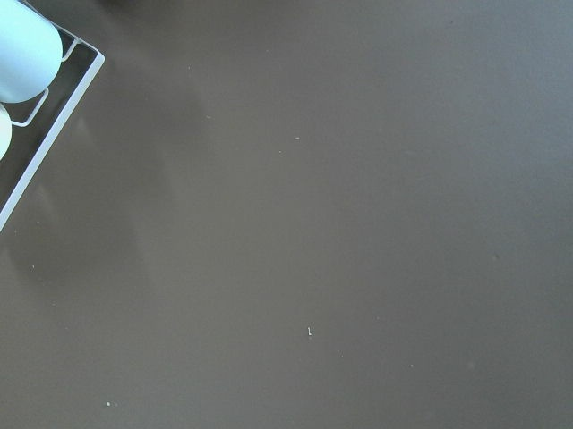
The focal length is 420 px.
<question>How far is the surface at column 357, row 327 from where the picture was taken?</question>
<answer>about 41.5cm</answer>
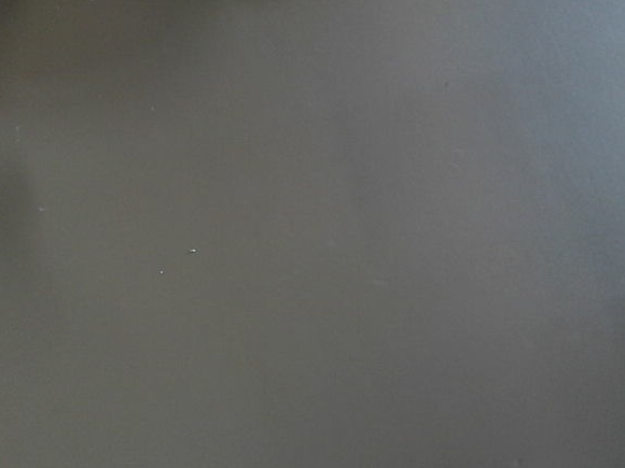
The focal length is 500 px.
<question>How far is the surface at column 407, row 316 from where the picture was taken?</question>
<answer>about 30.9cm</answer>
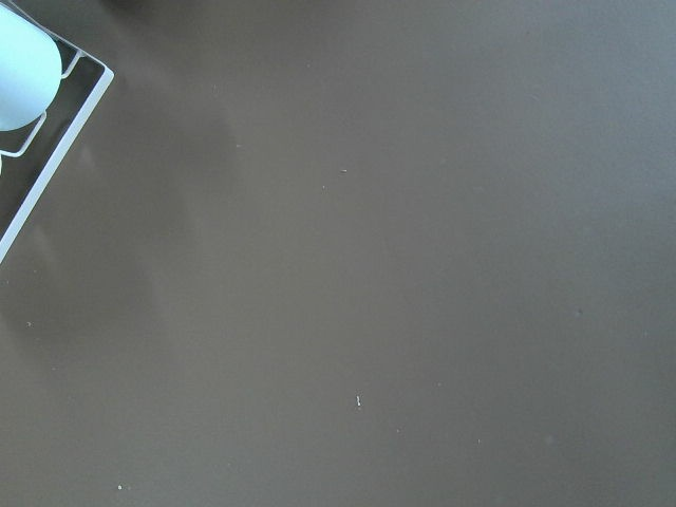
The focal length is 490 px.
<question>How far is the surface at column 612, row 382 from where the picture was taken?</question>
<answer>about 42.0cm</answer>
